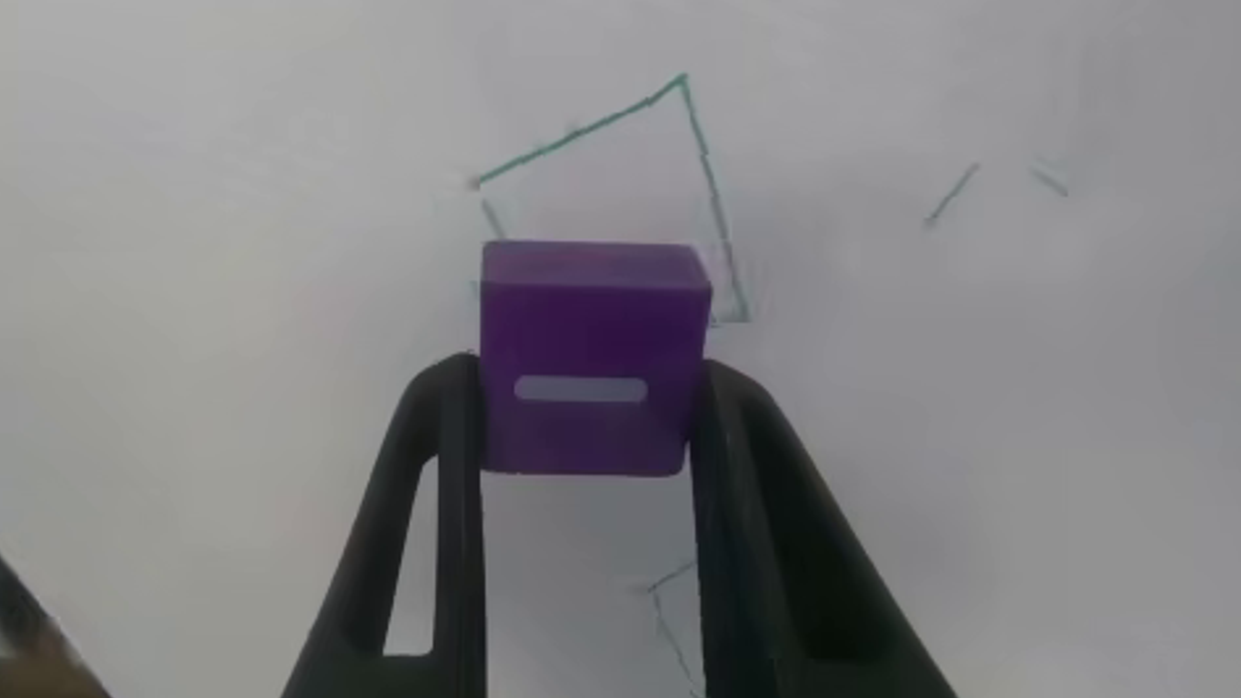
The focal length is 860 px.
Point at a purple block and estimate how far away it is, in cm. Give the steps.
Location: (594, 308)
Edge pixels: (591, 472), (596, 244)
Size in pixels = √((596 - 591)² + (472 - 244)²) = 228 px
True size ≈ 3.2 cm
Distance from the camera = focal length · true size / size in pixels = 860 · 3.2 / 228 = 12.1 cm
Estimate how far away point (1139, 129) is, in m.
0.162
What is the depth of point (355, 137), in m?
0.168
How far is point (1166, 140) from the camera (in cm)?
16.2
